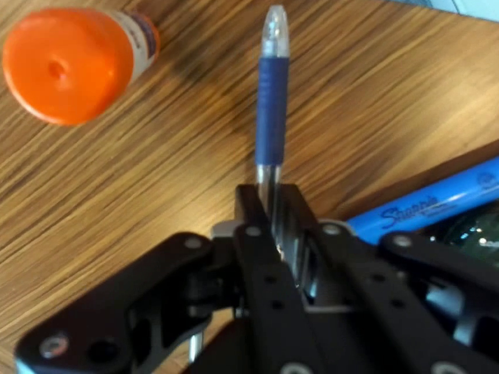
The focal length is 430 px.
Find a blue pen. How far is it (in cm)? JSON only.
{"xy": [271, 109], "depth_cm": 16.0}
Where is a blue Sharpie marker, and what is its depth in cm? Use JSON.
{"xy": [449, 195], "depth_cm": 20.0}
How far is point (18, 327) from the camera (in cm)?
25.0
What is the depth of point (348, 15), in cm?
18.7
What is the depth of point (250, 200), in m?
0.152
